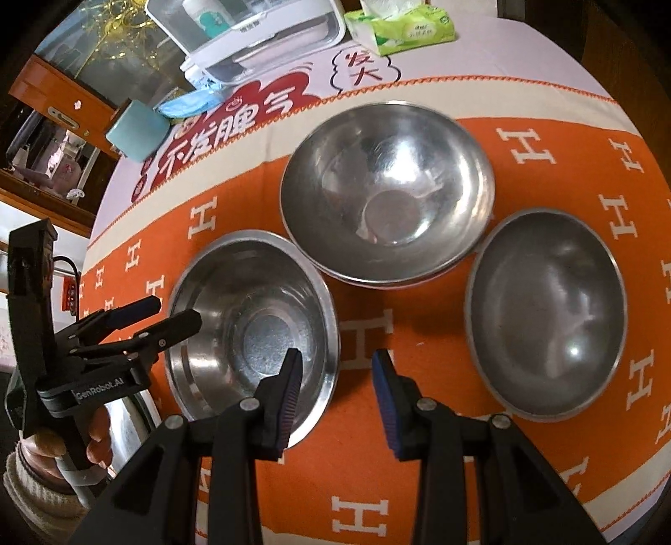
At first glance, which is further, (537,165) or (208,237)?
(208,237)

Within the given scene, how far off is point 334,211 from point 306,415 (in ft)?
0.400

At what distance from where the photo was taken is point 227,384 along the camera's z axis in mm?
191

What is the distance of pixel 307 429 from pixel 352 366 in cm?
6.0

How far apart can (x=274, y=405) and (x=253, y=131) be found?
317 millimetres

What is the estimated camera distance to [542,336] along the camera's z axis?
11.1 centimetres

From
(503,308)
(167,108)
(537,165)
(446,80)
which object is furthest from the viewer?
(167,108)

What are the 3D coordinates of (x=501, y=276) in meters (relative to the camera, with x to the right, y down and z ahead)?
(0.085, -0.006, 0.113)

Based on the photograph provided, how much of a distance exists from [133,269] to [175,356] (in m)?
0.231

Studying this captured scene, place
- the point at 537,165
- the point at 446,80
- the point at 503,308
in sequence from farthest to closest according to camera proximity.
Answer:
the point at 446,80 > the point at 537,165 > the point at 503,308

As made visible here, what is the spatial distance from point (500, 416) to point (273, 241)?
15.0 centimetres

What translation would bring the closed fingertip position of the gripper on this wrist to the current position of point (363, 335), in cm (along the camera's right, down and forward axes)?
(1.8, -0.4, 4.8)

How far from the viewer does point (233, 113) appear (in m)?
0.303

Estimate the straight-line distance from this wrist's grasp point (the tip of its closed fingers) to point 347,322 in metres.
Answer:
0.055

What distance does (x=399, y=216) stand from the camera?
6.13 inches

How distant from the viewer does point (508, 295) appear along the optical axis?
11.5cm

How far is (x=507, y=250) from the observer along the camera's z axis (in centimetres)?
11.0

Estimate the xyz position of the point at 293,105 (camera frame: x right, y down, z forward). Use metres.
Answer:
(-0.054, -0.230, 0.260)

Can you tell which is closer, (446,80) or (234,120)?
(446,80)

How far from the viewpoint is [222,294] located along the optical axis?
0.196 m

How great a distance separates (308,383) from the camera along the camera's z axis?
0.165 m

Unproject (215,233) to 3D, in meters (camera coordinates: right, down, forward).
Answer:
(-0.129, -0.059, 0.246)

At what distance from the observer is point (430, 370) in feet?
0.516

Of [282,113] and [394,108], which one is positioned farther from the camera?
[282,113]

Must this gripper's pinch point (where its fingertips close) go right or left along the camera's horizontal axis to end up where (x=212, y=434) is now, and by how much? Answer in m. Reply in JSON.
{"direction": "left", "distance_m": 0.040}

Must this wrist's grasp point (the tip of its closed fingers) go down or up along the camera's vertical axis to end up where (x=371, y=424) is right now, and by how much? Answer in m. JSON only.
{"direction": "down", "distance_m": 0.060}

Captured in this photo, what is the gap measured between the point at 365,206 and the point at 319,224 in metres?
0.038
